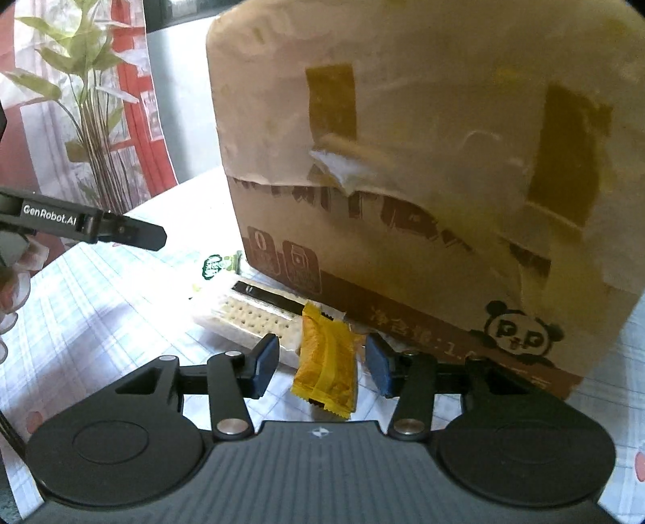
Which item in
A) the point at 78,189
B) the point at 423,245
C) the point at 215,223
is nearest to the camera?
the point at 423,245

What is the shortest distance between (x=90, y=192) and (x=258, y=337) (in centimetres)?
65.4

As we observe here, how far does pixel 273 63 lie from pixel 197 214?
33.0 cm

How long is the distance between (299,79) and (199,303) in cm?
16.1

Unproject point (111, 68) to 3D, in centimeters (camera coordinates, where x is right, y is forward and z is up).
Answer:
(-51.3, 48.3, 48.2)

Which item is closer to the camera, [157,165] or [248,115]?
[248,115]

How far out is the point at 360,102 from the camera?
12.1 centimetres

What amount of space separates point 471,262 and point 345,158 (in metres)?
0.08

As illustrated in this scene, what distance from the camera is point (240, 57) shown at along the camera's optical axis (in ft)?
0.48

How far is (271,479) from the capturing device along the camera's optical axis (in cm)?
4.1

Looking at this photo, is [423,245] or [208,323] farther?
[208,323]

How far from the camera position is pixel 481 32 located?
73mm

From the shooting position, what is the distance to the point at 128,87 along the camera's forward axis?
551 millimetres

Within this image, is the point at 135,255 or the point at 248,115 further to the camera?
the point at 135,255

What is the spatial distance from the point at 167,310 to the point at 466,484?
0.887 feet

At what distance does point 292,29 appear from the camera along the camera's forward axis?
0.12 meters

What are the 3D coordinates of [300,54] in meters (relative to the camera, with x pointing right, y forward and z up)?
(-0.010, 0.123, 0.104)

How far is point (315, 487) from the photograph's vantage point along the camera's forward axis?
0.130ft

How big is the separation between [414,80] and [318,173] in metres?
0.07

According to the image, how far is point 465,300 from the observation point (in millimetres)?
145

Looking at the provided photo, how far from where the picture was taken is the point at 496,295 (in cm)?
13.2

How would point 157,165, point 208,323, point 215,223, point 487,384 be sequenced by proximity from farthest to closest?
point 157,165 → point 215,223 → point 208,323 → point 487,384

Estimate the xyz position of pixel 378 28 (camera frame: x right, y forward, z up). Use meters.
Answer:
(0.024, 0.094, 0.097)
